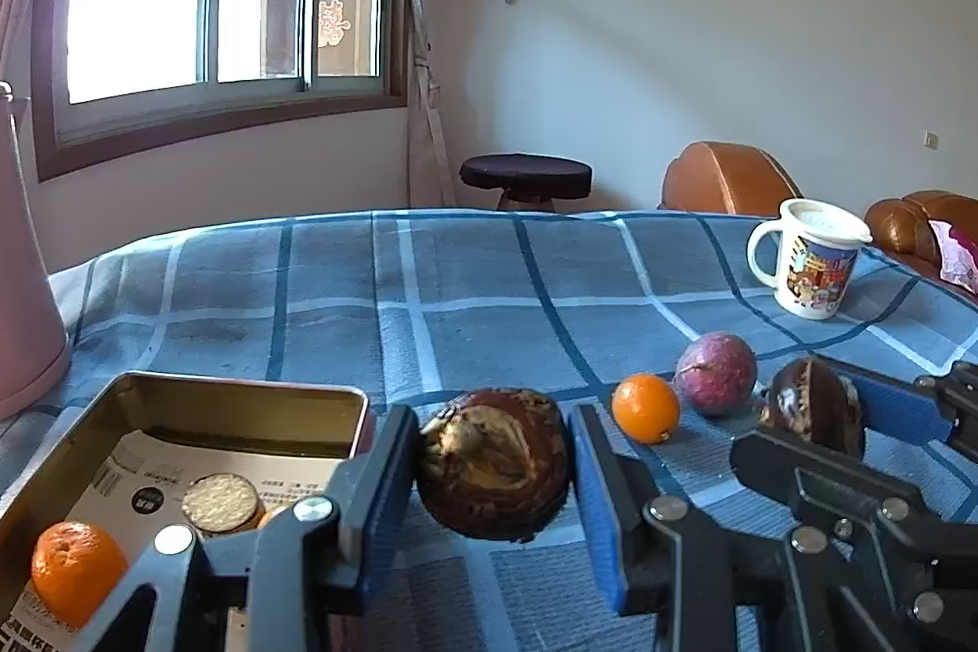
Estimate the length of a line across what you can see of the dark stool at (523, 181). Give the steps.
Physical size ≈ 57.2 cm
Edge pixels: (461, 179), (590, 184)
Size in pixels = sqrt((590 - 461)^2 + (184 - 179)^2) = 129 px
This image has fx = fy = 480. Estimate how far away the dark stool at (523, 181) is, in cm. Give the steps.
Depth = focal length * physical size / size in pixels = 480 * 57.2 / 129 = 212.8 cm
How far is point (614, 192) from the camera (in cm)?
246.1
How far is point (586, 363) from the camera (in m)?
0.321
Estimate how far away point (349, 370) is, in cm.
29.6
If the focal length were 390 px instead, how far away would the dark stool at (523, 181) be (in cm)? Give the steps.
Depth = focal length * physical size / size in pixels = 390 * 57.2 / 129 = 172.9 cm
